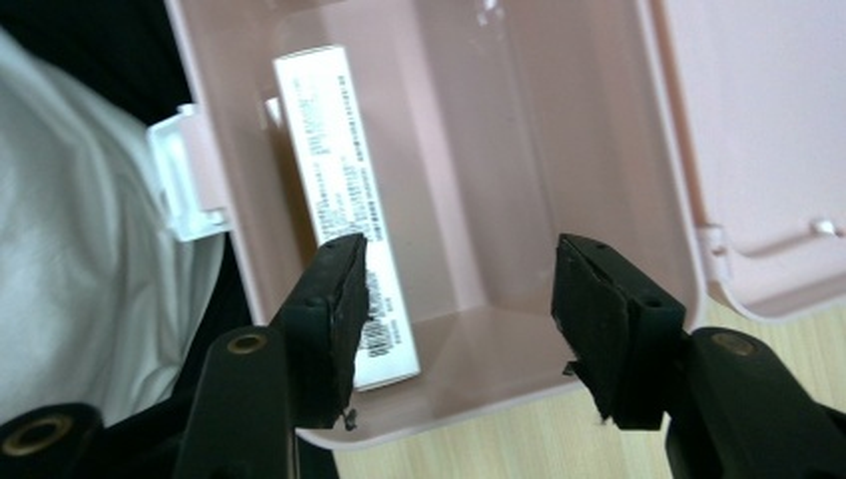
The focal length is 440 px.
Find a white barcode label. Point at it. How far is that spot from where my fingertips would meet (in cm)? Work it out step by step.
Where the fingertips would meet: at (456, 264), depth: about 11.2 cm
White barcode label: at (312, 72), depth: about 17.6 cm
Forward = object depth - fingertip depth = 17.6 - 11.2 = 6.4 cm
Right of the fingertips: about -5.3 cm
Down from the fingertips: about -7.4 cm
Straight-line distance = sqrt(forward^2 + right^2 + down^2) = sqrt(6.4^2 + (-5.3)^2 + (-7.4)^2) = 11.1 cm
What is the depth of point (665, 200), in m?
0.161
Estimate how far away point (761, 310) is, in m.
0.173
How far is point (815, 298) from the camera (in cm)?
17.6
